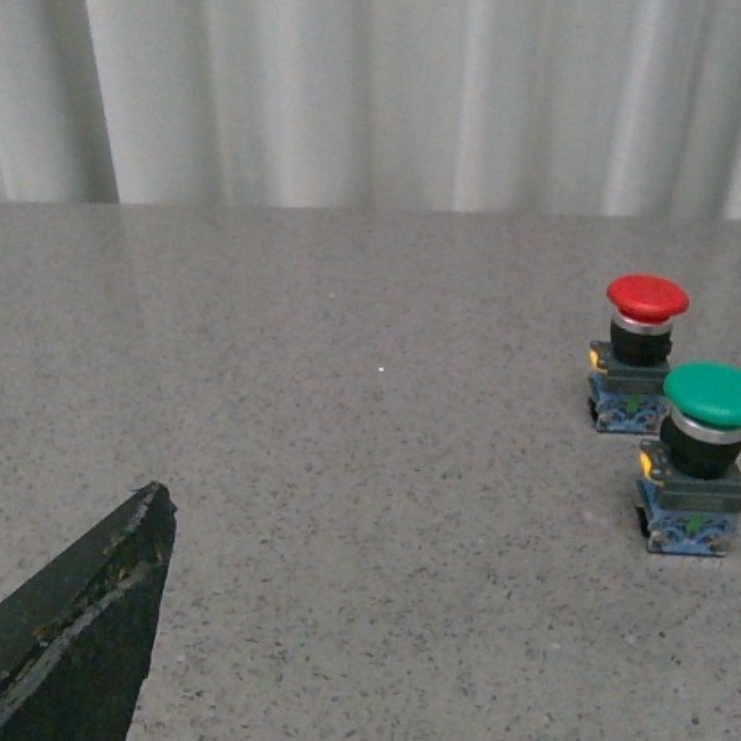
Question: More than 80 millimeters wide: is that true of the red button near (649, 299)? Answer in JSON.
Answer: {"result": false}

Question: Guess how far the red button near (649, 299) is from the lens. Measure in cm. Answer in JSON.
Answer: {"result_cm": 33.4}

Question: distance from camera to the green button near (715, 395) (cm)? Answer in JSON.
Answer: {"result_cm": 26.4}

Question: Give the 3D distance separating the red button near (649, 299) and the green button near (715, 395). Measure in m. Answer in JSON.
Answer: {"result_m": 0.081}

